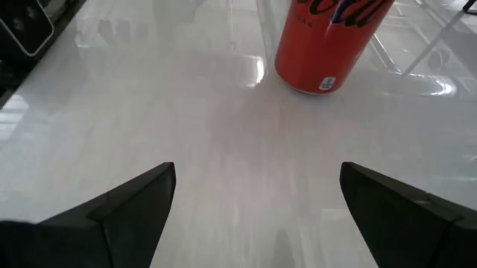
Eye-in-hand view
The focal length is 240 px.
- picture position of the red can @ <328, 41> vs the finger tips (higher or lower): higher
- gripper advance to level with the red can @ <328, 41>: 0.095 m
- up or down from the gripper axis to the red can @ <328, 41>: up
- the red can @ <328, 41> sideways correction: 0.055 m right
